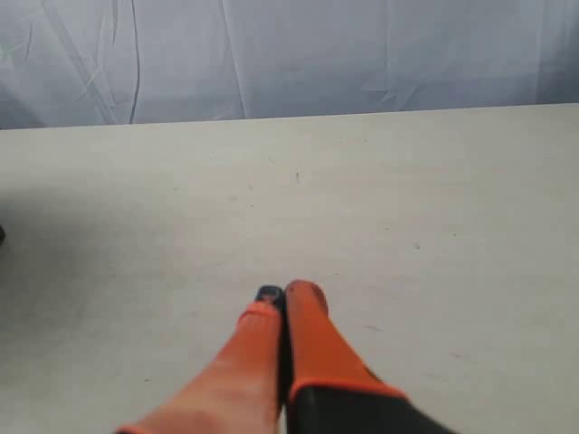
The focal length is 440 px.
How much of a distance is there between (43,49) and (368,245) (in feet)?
2.285

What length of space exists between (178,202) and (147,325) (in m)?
0.179

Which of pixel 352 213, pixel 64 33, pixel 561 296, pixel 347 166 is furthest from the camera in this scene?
pixel 64 33

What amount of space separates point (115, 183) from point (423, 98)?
0.484m

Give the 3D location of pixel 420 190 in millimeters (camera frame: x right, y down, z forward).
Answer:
(140, -9, 476)

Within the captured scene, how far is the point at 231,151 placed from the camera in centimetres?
60.7

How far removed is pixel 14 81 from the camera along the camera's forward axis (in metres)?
0.830

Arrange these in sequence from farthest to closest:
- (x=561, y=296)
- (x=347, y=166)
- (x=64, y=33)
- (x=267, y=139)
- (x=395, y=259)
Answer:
(x=64, y=33), (x=267, y=139), (x=347, y=166), (x=395, y=259), (x=561, y=296)

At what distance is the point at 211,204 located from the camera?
1.641 feet

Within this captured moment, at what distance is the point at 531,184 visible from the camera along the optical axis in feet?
1.512

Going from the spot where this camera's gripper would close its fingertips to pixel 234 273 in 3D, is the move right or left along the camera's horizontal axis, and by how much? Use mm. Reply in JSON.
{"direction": "left", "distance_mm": 47}

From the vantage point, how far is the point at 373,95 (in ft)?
2.394

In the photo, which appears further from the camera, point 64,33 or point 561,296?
point 64,33

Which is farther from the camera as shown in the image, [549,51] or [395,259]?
[549,51]

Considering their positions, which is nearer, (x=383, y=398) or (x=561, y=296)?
(x=383, y=398)

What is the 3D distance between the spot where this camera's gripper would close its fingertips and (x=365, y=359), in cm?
21.5

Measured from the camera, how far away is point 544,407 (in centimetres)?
27.0

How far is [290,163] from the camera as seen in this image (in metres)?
0.558

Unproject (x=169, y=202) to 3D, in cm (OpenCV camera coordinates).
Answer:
(-13.7, 0.4, 51.4)

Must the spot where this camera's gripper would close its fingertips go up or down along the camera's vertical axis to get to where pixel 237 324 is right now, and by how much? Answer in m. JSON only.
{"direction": "down", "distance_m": 0.066}

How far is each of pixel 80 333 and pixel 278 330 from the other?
0.329 meters

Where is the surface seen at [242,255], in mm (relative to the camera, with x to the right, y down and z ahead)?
(-44, 53, 419)

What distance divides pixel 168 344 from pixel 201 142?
359mm

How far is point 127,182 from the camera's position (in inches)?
22.34

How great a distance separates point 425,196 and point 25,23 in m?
0.724

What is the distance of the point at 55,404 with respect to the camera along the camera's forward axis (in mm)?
310

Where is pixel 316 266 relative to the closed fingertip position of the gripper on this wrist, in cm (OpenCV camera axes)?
(2.5, 2.8, 27.5)
